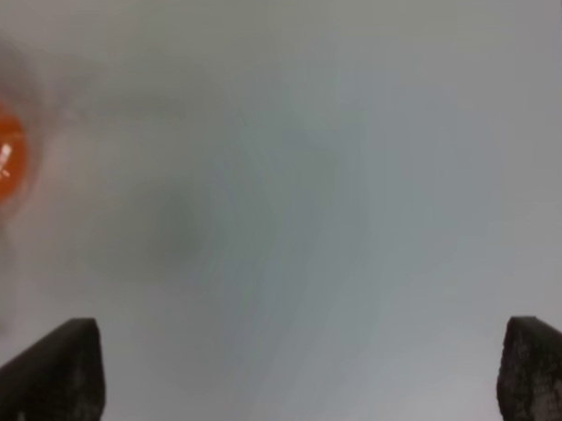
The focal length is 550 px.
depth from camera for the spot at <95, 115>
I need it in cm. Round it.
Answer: It's 37 cm away.
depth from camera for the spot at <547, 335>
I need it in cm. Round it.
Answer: It's 10 cm away.
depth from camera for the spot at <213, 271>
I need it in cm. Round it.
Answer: It's 37 cm away.
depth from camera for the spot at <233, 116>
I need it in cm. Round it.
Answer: It's 37 cm away.
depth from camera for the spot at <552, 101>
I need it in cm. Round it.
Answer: It's 38 cm away.
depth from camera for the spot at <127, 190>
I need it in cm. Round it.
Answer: It's 37 cm away.
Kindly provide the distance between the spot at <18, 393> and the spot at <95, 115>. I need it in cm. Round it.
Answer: roughly 31 cm
